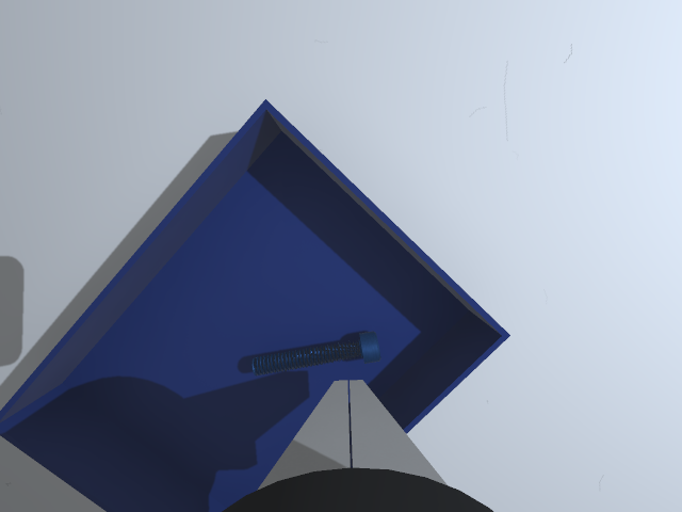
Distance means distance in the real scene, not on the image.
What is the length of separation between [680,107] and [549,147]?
68 mm

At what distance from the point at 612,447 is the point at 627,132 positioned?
0.593 feet

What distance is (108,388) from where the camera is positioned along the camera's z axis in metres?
0.176

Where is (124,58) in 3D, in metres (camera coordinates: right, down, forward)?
(-0.105, -0.096, 0.154)

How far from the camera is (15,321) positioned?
0.173 meters

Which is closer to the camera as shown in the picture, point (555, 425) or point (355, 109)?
point (355, 109)

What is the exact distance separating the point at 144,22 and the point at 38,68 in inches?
2.24

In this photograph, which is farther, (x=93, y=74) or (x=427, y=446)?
(x=427, y=446)

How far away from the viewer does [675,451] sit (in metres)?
0.191

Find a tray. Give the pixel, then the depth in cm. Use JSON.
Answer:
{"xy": [226, 302], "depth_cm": 17.0}

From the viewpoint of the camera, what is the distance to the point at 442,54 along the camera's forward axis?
0.510 ft

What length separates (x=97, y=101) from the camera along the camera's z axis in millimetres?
157

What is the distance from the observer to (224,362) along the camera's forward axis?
175 millimetres

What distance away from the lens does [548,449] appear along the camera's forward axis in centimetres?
18.9

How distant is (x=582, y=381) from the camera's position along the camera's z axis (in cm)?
18.3

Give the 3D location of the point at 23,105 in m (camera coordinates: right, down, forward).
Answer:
(-0.157, -0.075, 0.156)

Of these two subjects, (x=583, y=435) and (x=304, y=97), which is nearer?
(x=304, y=97)

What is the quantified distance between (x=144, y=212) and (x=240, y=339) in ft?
0.274

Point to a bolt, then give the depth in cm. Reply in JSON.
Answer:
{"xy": [319, 355], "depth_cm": 16.3}
